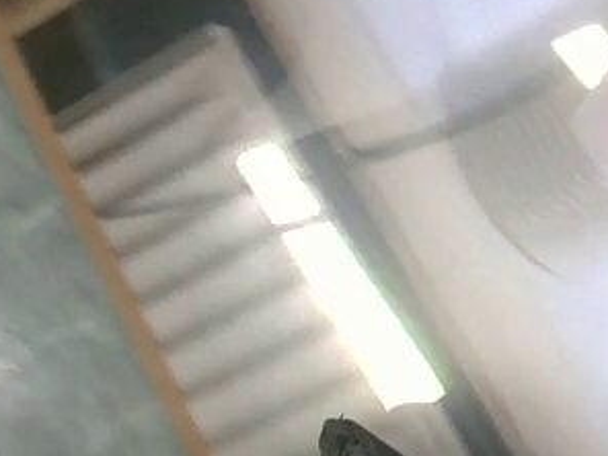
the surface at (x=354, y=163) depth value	17 cm
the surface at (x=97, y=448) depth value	17 cm
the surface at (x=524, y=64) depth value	17 cm
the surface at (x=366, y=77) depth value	17 cm
